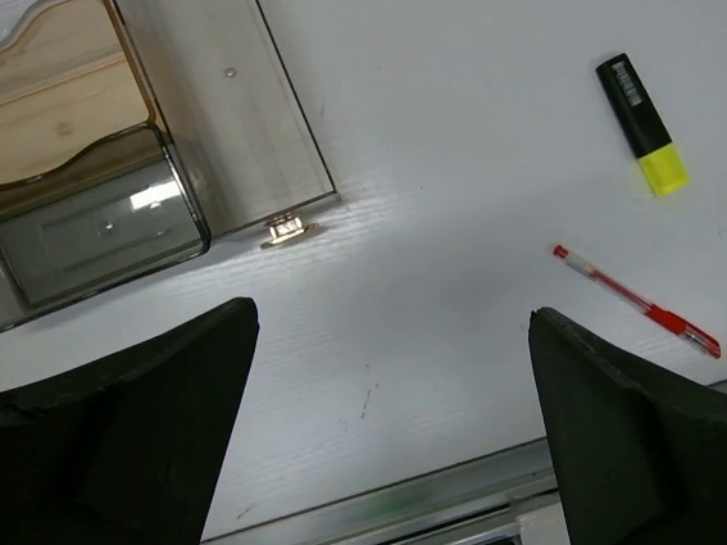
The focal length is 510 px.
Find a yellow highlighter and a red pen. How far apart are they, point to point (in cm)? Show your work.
Yellow highlighter: at (650, 142), depth ~ 35.7 cm
Red pen: at (668, 319), depth ~ 37.4 cm
Gap across the image ~ 13.0 cm
Depth gap = 37.4 - 35.7 = 1.7 cm
Distance = sqrt(gap across the image**2 + depth gap**2) = sqrt(13.0**2 + 1.7**2) = 13.1 cm
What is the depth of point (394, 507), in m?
0.370
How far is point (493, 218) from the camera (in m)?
0.365
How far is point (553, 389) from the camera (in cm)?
12.3
